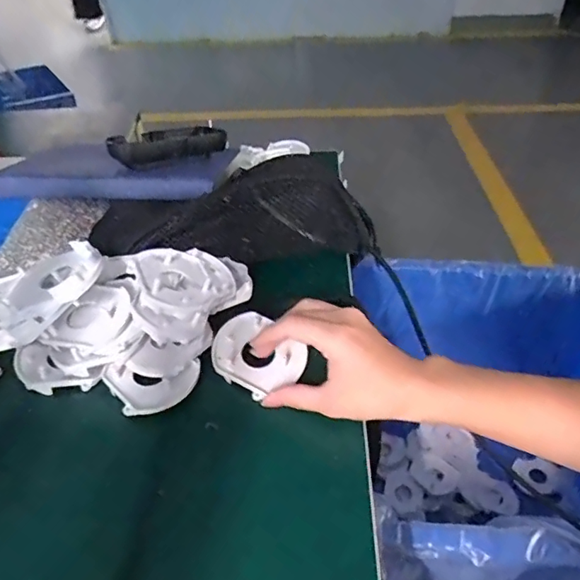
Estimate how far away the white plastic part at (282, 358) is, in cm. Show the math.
Edge pixels: (219, 328), (295, 383)
Actual span ~ 7.1 cm
Span in pixels = sqrt((295 - 219)**2 + (383 - 328)**2) = 94 px
Focal length ~ 500 px
Depth = focal length * actual span / span in pixels = 500 * 7.1 / 94 = 37.8 cm
